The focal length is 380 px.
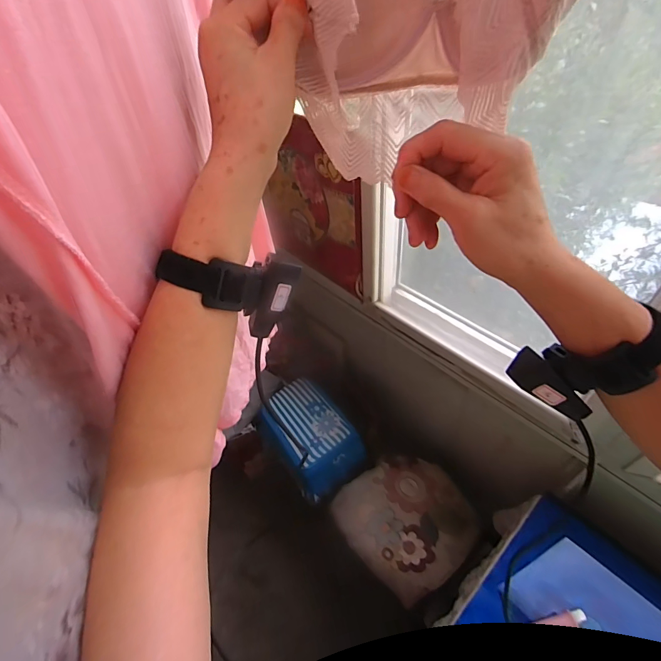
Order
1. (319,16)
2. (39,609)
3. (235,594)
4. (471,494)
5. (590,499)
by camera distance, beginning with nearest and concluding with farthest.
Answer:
(39,609) < (319,16) < (590,499) < (471,494) < (235,594)

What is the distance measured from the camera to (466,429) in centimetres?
108.8

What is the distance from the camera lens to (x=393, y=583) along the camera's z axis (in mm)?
1024

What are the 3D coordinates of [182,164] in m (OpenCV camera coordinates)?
(-0.108, -0.121, 0.276)

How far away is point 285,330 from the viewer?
1.449 m

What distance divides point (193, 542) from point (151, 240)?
0.700ft

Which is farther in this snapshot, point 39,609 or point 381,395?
point 381,395

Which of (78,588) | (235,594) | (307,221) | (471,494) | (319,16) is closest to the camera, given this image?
(78,588)

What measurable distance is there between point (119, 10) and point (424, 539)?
120.2 centimetres

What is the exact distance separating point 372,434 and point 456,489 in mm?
354

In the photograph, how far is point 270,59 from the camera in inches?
9.91

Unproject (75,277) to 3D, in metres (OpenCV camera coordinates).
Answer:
(-0.129, -0.027, 0.192)

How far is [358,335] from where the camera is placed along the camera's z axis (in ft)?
4.324

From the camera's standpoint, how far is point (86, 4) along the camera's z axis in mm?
174

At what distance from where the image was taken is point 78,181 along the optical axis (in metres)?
0.193

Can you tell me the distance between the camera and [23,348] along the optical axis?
0.250 metres

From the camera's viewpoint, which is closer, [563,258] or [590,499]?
[563,258]

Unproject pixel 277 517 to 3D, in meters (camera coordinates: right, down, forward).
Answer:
(-0.208, 0.738, 1.492)

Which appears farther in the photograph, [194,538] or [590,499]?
[590,499]

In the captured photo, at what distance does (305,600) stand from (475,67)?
1.642m

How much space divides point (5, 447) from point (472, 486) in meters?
1.182

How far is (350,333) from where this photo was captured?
135.4cm

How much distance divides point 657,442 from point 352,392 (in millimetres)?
1167
